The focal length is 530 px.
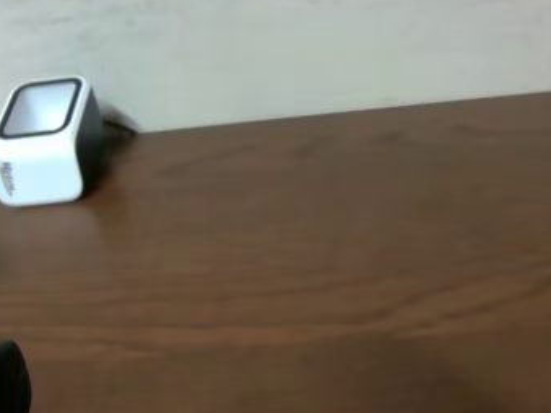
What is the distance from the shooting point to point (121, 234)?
0.440 meters

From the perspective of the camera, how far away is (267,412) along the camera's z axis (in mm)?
277

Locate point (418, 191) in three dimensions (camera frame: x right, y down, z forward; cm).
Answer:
(12.0, -1.3, 43.6)

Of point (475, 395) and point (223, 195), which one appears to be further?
point (223, 195)

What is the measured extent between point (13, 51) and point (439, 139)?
1.501 feet

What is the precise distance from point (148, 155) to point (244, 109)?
0.119m

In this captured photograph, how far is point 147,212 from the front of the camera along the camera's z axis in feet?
1.527

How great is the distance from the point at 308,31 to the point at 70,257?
0.323m

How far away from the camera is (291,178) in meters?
0.482

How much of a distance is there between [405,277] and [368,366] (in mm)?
80

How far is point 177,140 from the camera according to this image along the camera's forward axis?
58.7cm

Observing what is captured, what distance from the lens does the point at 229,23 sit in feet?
1.792

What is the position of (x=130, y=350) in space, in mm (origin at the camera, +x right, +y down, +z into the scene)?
(-89, 89, 329)

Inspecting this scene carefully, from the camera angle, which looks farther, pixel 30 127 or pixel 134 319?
pixel 30 127

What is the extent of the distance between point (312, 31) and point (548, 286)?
1.144 feet

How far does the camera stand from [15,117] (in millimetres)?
503

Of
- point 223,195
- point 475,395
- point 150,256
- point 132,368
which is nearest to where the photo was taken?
point 475,395

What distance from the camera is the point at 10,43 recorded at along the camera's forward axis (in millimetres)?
565

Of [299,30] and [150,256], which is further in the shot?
[299,30]

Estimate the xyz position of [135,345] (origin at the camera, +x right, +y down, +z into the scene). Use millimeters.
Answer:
(-86, 86, 331)

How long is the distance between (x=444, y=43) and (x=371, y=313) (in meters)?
0.349

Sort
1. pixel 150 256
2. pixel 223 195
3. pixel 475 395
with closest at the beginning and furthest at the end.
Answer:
pixel 475 395 < pixel 150 256 < pixel 223 195

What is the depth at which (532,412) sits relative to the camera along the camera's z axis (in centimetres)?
25.5
